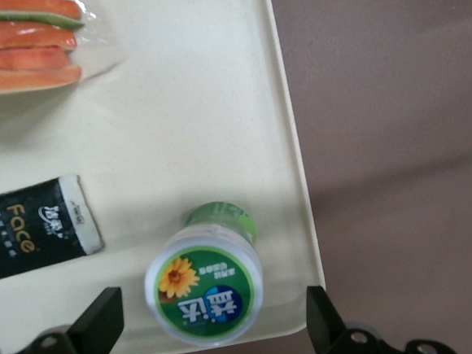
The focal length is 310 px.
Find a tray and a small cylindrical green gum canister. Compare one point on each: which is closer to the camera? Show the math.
Tray: pixel (187, 126), depth: about 21.3 cm
Small cylindrical green gum canister: pixel (203, 282), depth: about 14.0 cm
Compare the depths: 14.0 < 21.3
Closer to the camera: small cylindrical green gum canister
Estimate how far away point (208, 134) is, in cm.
21.3
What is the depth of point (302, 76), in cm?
20.7
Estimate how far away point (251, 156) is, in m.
0.214
